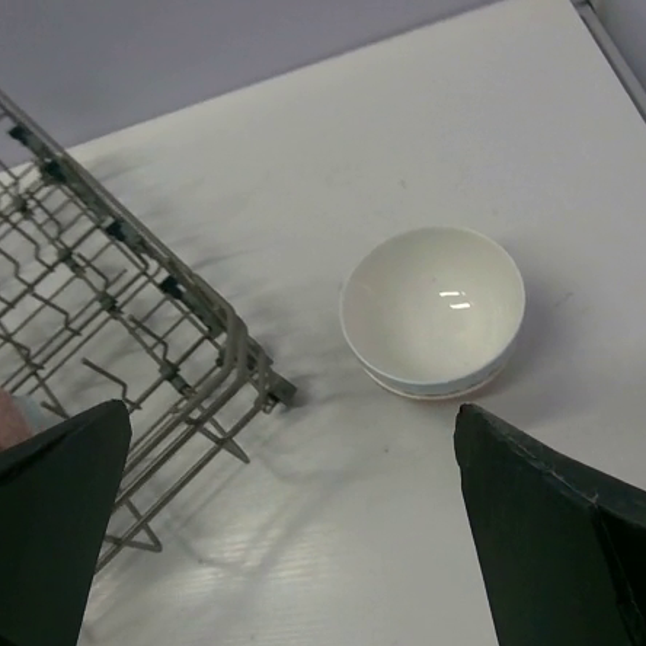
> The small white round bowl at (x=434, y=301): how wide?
12.1 cm
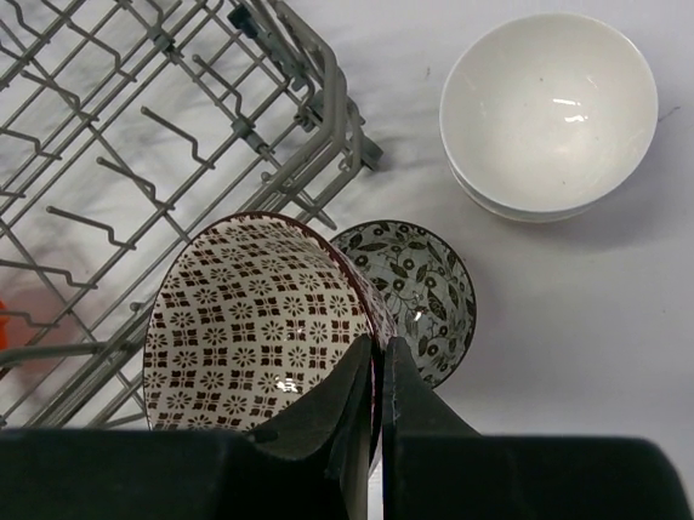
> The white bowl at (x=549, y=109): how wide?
12.0 cm
